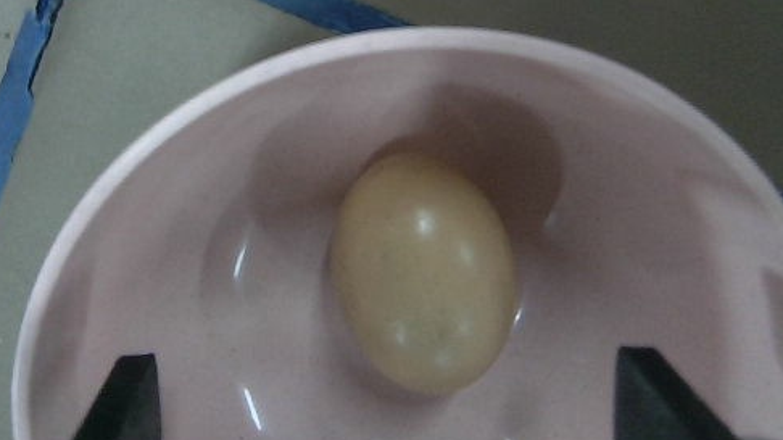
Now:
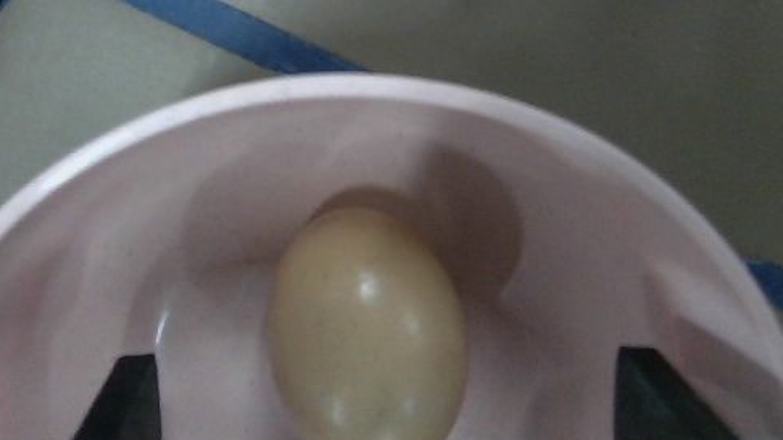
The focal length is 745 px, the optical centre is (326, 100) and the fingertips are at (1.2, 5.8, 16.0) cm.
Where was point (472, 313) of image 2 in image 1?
[519, 242]
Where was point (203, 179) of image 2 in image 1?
[268, 134]
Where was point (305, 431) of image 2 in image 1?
[372, 352]
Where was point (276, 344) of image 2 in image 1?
[343, 276]
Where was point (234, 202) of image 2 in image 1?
[297, 152]
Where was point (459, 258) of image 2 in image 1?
[506, 194]
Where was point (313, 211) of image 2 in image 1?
[368, 158]
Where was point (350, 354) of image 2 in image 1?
[412, 283]
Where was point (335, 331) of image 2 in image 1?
[398, 264]
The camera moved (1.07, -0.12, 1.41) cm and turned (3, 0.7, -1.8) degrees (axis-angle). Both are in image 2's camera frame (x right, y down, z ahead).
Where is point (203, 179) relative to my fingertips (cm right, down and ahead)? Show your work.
Same point in image 1: (268, 134)
Lens distortion: small
Corrected for the turn = (268, 134) rotated by (-3, -0.7, 1.8) degrees = (257, 171)
Shift in x = 257 - 203 = 54 px
Pixels from centre = 257 - 326 = -69 px
Depth = (focal length * move right - pixels from centre * move ahead) / shift = (745 * 1.07 - (-69) * 1.41) / 54 = (797.15 - (-97.29)) / 54 = 894.44 / 54 = 16.6 cm
Right of the camera = (x - centre x) * depth / focal length = (203 - 326) * 16.6 / 745 = -2.7 cm
Down from the camera = (y - centre y) * depth / focal length = (179 - 100) * 16.6 / 745 = 1.8 cm
Offset = (right, down, depth) - fingertips = (-2.7, 1.8, 16.6) - (1.2, 5.8, 16.0) = (-3.9, -4.0, 0.6) cm
Is that point where the fingertips would close? no
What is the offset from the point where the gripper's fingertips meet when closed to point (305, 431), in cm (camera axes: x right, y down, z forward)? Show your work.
Same point in image 1: (372, 352)
Lens distortion: small
Corrected for the turn = (372, 352) rotated by (-3, -0.7, 1.8) degrees = (355, 397)
Shift in x = 355 - 305 = 50 px
Pixels from centre = 355 - 326 = 29 px
Depth = (focal length * move right - pixels from centre * move ahead) / shift = (745 * 1.07 - 29 * 1.41) / 50 = (797.15 - 40.89) / 50 = 756.26 / 50 = 15.1 cm
Right of the camera = (x - centre x) * depth / focal length = (305 - 326) * 15.1 / 745 = -0.4 cm
Down from the camera = (y - centre y) * depth / focal length = (431 - 100) * 15.1 / 745 = 6.7 cm
Offset = (right, down, depth) - fingertips = (-0.4, 6.7, 15.1) - (1.2, 5.8, 16.0) = (-1.6, 0.9, -0.9) cm
Is that point where the fingertips would close? yes
